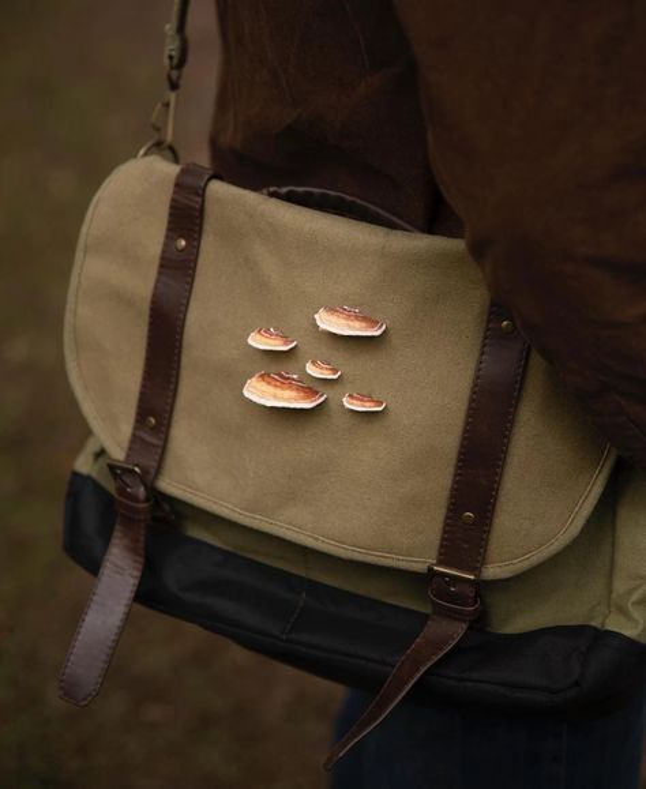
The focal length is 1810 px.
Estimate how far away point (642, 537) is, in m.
1.05
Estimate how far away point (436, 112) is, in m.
0.92
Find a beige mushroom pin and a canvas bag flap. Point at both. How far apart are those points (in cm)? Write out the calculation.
Beige mushroom pin: at (281, 391), depth ≈ 110.4 cm
Canvas bag flap: at (323, 443), depth ≈ 110.8 cm
Difference across the image ≈ 4.1 cm
Depth difference = 110.8 - 110.4 = 0.4 cm
Distance = √(difference across the image² + depth difference²) = √(4.1² + 0.4²) = 4.1 cm
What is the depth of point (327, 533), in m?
1.11
